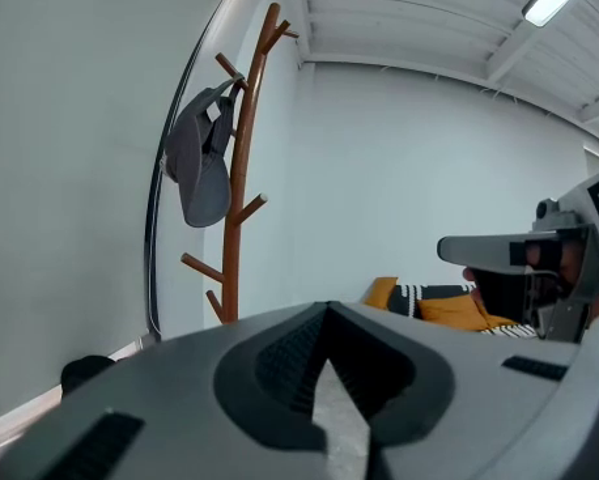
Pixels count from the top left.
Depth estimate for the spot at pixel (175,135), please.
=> ~25.1 cm
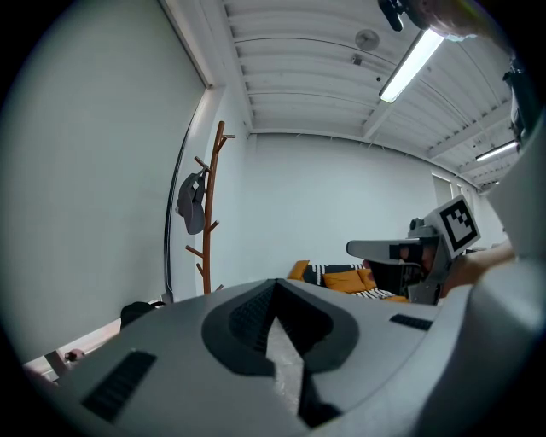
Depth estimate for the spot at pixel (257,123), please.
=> ~180.1 cm
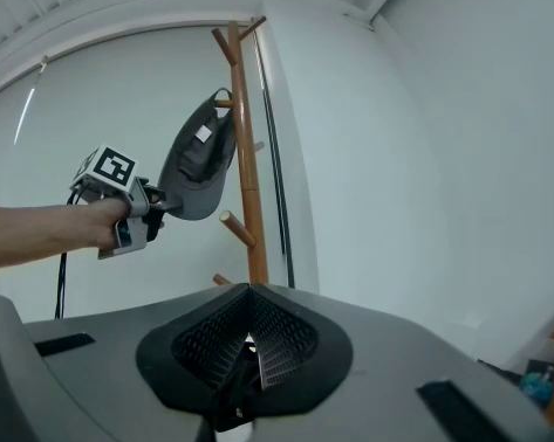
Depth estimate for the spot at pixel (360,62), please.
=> ~75.4 cm
